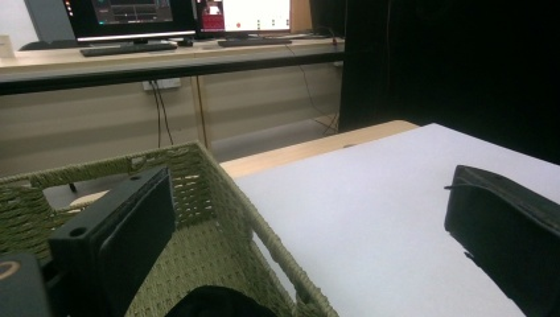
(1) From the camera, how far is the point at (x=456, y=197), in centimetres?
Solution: Roughly 8.6 cm.
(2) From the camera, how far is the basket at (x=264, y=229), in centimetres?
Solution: Roughly 20.9 cm.
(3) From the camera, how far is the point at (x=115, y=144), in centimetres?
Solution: Roughly 136.0 cm.
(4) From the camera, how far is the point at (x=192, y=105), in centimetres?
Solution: Roughly 149.8 cm.
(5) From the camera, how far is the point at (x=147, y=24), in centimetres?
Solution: Roughly 156.8 cm.
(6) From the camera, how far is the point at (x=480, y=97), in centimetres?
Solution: Roughly 100.7 cm.
